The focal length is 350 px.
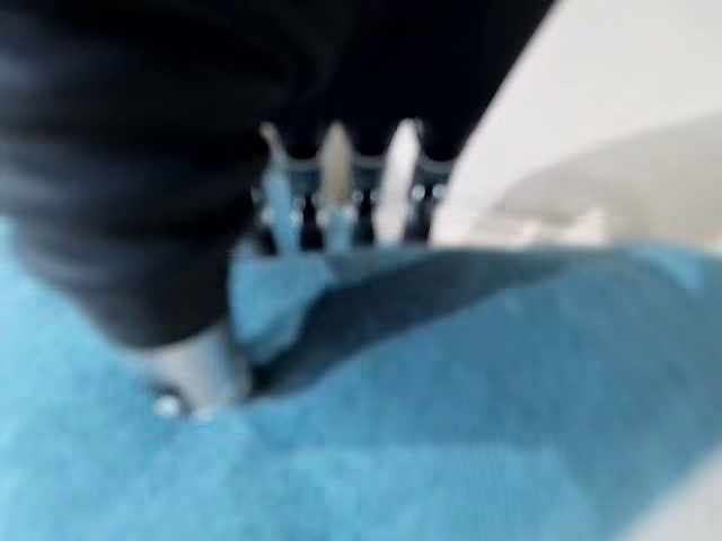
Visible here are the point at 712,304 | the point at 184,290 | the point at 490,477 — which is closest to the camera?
the point at 184,290

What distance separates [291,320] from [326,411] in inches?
1.05

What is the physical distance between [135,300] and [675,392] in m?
0.141

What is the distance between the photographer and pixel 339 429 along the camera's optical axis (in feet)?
0.299

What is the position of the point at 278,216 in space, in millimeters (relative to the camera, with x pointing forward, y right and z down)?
(120, -22, -24)

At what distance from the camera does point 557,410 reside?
0.097 meters

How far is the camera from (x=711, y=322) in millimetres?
117

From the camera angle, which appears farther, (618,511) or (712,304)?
(712,304)

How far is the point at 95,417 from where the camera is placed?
93 millimetres

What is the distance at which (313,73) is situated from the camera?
2.22 inches

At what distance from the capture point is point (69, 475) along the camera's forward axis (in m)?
0.087

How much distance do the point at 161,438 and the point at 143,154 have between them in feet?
0.245

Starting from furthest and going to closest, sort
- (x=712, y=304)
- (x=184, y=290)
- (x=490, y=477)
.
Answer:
(x=712, y=304) > (x=490, y=477) > (x=184, y=290)

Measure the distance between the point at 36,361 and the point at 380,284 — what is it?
3.90 inches

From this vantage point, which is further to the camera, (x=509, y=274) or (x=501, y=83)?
(x=509, y=274)

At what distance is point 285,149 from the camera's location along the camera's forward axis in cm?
10.3

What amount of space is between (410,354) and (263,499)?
0.052m

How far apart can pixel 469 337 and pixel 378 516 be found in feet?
0.172

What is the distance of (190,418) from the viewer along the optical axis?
0.300 ft

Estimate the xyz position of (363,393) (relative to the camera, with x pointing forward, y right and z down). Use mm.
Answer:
(94, 5, 28)

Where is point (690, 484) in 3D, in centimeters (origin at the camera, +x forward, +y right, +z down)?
(9.2, 9.2, 5.2)

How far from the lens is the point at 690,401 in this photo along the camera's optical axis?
0.337 feet
